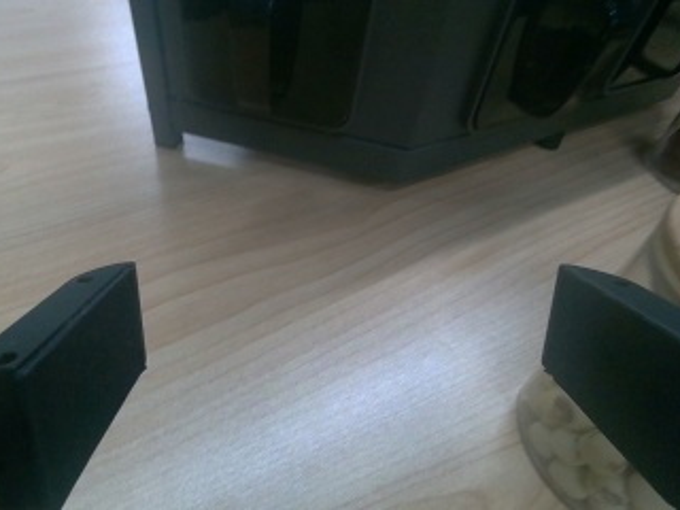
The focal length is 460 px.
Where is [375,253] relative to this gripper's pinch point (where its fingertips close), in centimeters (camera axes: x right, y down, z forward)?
(1.3, -0.8, 7.4)

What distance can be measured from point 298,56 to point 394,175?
0.063 m

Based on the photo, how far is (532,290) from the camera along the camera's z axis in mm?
186

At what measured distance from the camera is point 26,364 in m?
0.057

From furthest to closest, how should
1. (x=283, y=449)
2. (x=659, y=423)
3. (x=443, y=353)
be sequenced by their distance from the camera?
(x=443, y=353) → (x=283, y=449) → (x=659, y=423)

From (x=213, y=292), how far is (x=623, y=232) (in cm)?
18.4

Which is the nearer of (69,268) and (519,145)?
(69,268)

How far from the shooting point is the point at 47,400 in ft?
0.197

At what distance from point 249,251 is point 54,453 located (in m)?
0.122

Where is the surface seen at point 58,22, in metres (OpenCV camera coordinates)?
(-0.203, -0.168, 0.316)

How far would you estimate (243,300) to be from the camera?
163 mm

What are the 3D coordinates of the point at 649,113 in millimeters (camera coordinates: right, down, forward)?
(193, -89, 304)

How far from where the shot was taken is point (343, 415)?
0.139 m

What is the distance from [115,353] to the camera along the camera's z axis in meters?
0.080

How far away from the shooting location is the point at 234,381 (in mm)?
141

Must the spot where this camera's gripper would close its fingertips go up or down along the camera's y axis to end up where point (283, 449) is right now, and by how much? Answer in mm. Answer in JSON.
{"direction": "down", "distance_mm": 47}

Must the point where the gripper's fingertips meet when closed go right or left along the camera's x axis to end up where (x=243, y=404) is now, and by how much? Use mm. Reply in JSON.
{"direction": "left", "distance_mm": 30}

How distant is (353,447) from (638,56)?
23.7cm

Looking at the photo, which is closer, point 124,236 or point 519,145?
point 124,236

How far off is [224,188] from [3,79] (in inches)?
6.60

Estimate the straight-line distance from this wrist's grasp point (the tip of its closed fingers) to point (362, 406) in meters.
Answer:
0.048

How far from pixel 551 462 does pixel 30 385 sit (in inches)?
4.96

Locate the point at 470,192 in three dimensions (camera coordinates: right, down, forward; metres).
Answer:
(0.061, -0.030, 0.225)

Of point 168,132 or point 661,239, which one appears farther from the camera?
point 168,132

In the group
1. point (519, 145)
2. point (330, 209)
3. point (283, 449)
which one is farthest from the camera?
point (519, 145)

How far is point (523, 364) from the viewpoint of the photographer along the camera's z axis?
6.31 inches

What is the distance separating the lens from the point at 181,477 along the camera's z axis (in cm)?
12.0
